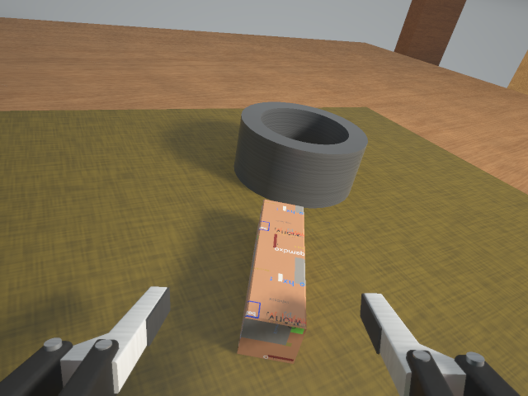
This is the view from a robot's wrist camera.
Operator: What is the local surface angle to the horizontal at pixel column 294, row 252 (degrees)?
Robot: 0 degrees
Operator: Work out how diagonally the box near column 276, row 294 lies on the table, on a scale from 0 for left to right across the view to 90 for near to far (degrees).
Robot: 85 degrees
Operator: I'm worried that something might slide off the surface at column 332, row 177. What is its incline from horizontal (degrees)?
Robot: 90 degrees
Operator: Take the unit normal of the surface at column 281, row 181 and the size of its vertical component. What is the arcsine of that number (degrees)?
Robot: 0 degrees
